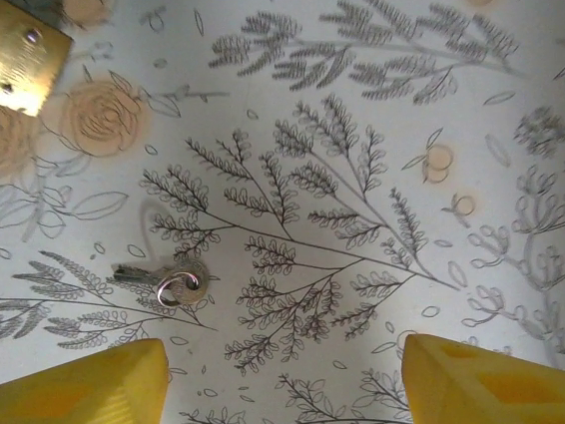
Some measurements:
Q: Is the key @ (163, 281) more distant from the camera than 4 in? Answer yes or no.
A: yes
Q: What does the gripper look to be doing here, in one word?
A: Reaching
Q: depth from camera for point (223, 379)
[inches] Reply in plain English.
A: The depth is 5.8 in.
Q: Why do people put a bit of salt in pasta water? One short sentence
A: It seasons the pasta as it cooks.
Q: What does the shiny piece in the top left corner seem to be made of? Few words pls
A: Brass-colored metal
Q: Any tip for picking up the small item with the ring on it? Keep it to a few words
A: Pinch it by the ring
